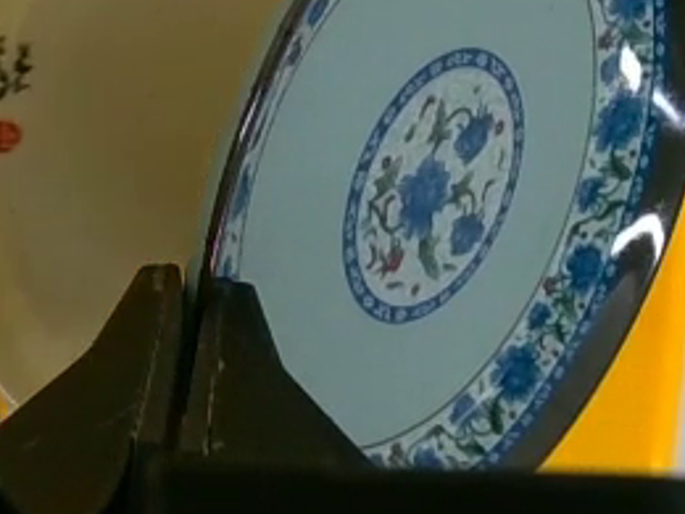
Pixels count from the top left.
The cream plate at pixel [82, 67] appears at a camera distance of 206 mm.
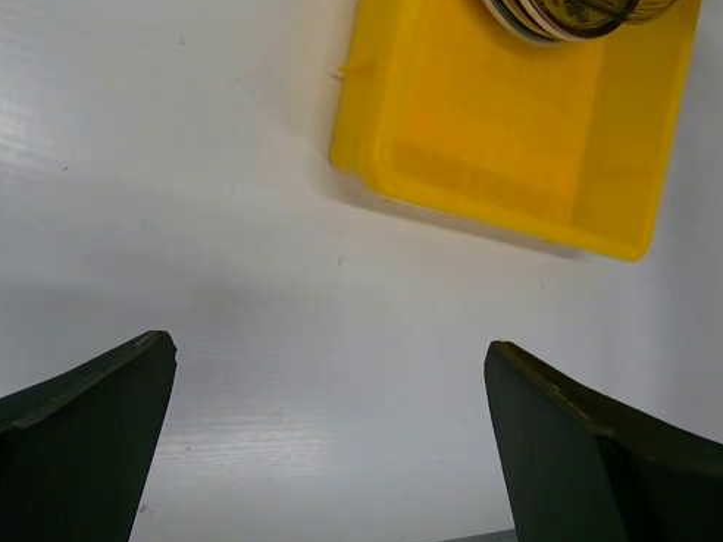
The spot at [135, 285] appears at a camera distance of 263 mm.
